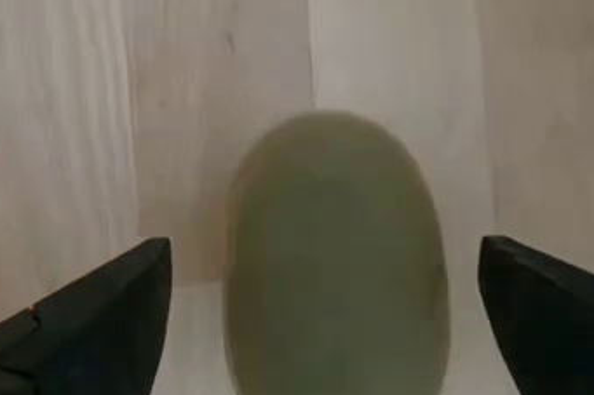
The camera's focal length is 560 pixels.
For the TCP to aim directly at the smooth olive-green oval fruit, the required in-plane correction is 1 cm to the right and 2 cm down.
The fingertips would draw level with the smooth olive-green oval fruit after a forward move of 2 cm.
